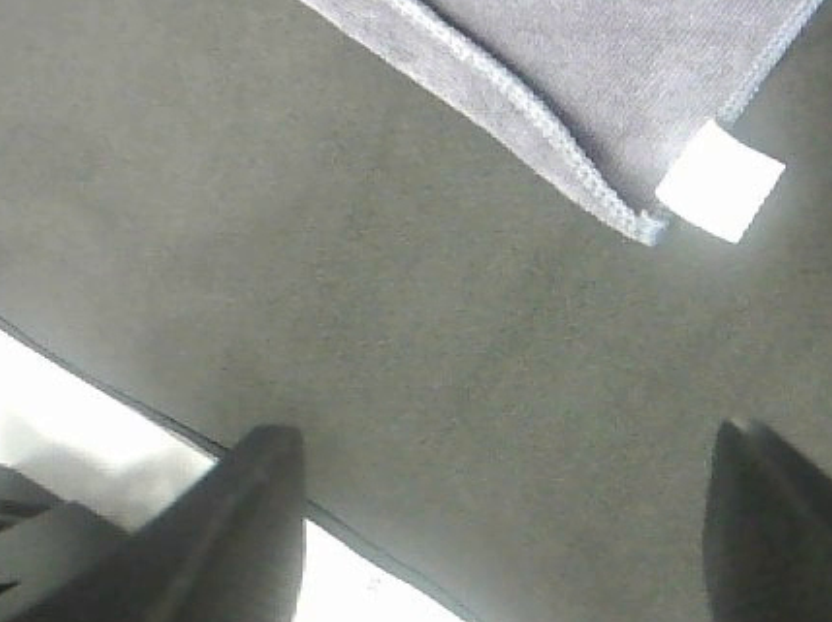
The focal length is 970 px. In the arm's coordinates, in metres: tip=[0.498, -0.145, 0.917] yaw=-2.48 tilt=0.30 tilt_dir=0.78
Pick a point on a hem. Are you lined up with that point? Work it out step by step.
Hem: pixel (487, 80)
Going straight down, the gripper lands at: (665, 133)
Offset right in the picture ≈ -0.051 m
Offset up in the picture ≈ 0.012 m
Picture right, in the arm's axes = (cos(yaw), sin(yaw)) = (cos(-2.48), sin(-2.48)) = (-0.789, -0.614)
Picture up, in the arm's axes = (-sin(yaw), cos(yaw)) = (0.614, -0.789)
Move = offset right × picture right + offset up × picture up = -0.051 × (-0.789, -0.614) + 0.012 × (0.614, -0.789) = (0.048, 0.022) m
New position = tip + move = (0.498, -0.145) + (0.048, 0.022) = (0.546, -0.123) m
Length of the move = √(0.048² + 0.022²) = 0.053 m
Lined up (within 0.02 m)? 0.053 ≥ 0.02, so no
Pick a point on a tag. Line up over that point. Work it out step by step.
Tag: pixel (720, 183)
Going straight down, the gripper lands at: (665, 133)
Offset right in the picture ≈ 0.016 m
Offset up in the picture ≈ -0.012 m
Picture right, in the arm's axes = (cos(yaw), sin(yaw)) = (cos(-2.48), sin(-2.48)) = (-0.789, -0.614)
Picture up, in the arm's axes = (-sin(yaw), cos(yaw)) = (0.614, -0.789)
Move = offset right × picture right + offset up × picture up = 0.016 × (-0.789, -0.614) + (-0.012) × (0.614, -0.789) = (-0.020, 0.000) m
New position = tip + move = (0.498, -0.145) + (-0.020, 0.000) = (0.478, -0.145) m
Length of the move = √((-0.020)² + 0.000²) = 0.02000 m
Lined up before moving (within 0.02 m)? 0.02000 ≥ 0.02, so no
